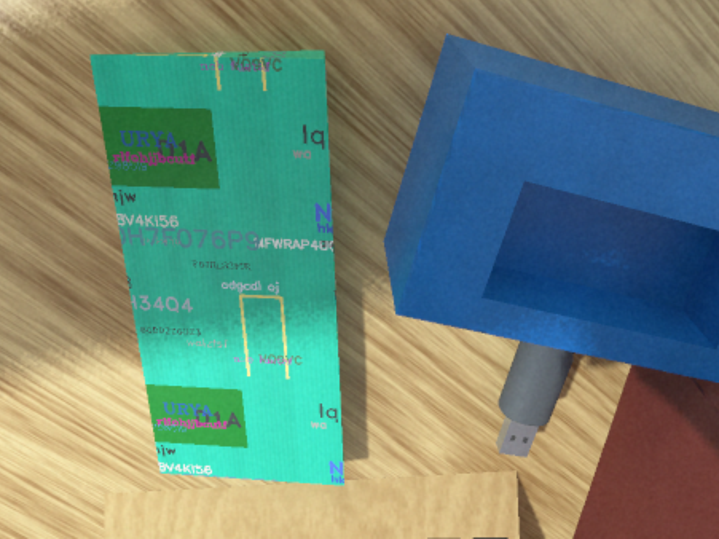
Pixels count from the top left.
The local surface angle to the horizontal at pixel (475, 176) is 0 deg.
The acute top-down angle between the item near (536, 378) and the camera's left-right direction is 77 deg.
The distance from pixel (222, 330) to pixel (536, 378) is 0.080 m.
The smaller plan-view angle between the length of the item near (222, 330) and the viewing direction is 3 deg.
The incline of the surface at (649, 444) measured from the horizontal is 90 deg.
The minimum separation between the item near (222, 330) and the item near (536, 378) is 0.042 m.
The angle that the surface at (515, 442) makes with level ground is 0 deg.
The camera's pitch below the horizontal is 64 deg.
